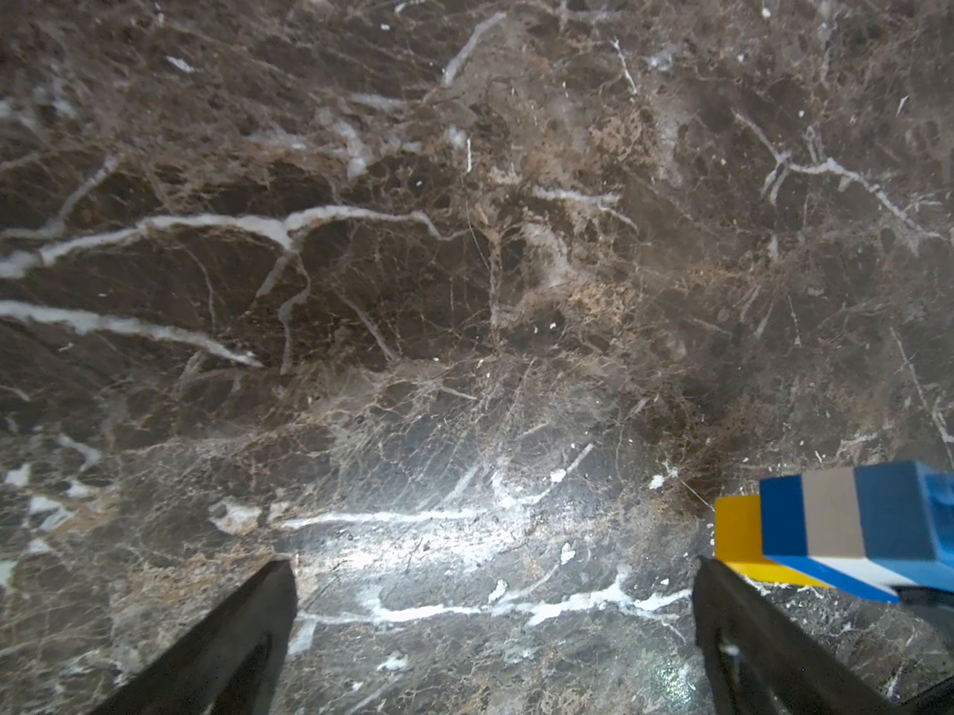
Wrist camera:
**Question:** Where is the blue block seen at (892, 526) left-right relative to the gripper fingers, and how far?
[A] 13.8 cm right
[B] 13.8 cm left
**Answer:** [A] 13.8 cm right

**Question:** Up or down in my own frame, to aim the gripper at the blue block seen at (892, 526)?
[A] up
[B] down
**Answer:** [B] down

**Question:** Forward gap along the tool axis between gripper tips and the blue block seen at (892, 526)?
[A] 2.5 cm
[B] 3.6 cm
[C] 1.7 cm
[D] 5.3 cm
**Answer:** [B] 3.6 cm

